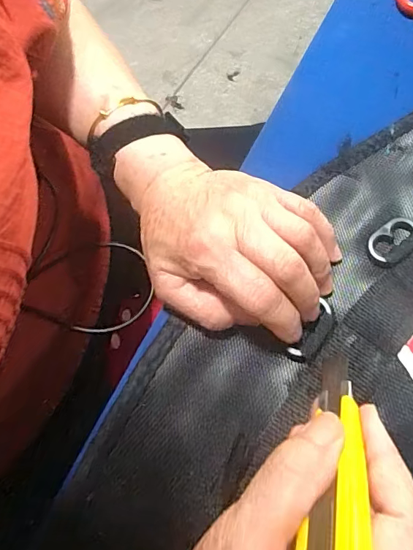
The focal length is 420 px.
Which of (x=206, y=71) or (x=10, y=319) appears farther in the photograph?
(x=206, y=71)

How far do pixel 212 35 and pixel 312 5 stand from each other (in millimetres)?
357

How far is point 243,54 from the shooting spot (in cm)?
119.5

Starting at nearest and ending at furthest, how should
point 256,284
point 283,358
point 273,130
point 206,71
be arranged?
point 256,284 < point 283,358 < point 273,130 < point 206,71

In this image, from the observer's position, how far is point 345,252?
28.5cm

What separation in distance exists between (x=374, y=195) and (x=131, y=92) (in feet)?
0.676

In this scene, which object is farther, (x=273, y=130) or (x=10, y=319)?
(x=273, y=130)

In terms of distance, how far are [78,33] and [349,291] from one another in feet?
0.951

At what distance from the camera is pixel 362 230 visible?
0.284 meters

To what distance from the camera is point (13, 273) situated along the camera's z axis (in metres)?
0.252

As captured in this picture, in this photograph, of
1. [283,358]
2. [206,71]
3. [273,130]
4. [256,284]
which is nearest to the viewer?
[256,284]

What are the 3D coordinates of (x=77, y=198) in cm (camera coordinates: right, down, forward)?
(-11.3, -7.4, 39.4)

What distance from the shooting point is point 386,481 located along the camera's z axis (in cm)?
19.9

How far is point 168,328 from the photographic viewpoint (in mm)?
301

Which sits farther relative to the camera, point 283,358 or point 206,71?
point 206,71

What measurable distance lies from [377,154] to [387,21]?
14.8 cm

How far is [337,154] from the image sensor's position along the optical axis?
1.001 ft

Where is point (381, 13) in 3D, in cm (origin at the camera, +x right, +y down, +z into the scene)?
(16.5, -24.3, 32.5)

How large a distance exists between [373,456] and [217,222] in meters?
0.138

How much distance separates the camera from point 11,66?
221 millimetres

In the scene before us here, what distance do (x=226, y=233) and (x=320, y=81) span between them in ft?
0.591

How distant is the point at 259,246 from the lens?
0.245 meters

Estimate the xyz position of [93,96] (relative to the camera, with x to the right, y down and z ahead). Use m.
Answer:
(-0.085, -0.137, 0.312)
